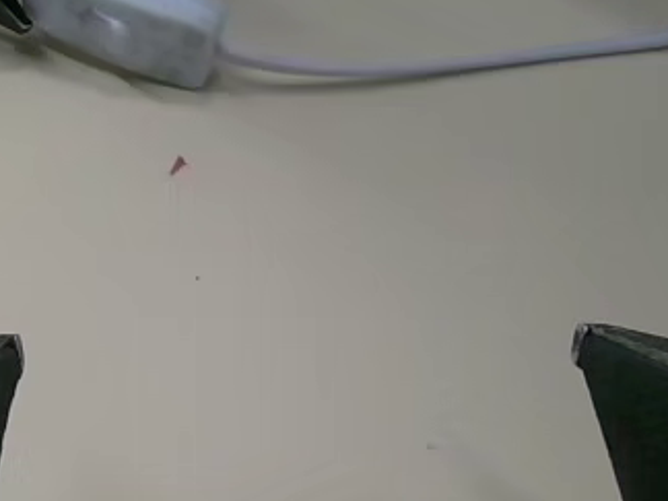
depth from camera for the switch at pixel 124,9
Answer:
roughly 22.8 cm
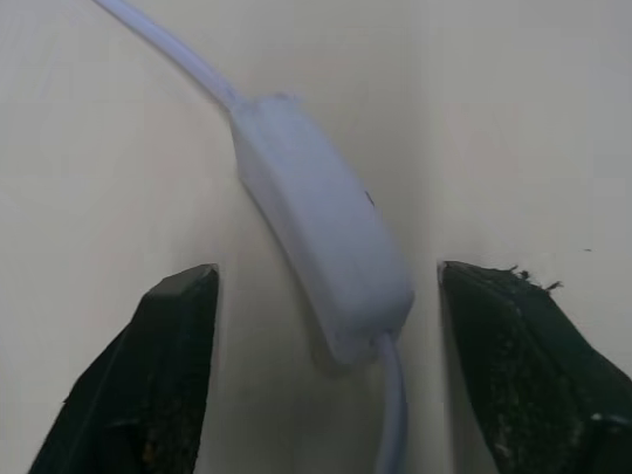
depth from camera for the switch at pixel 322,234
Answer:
roughly 8.4 cm
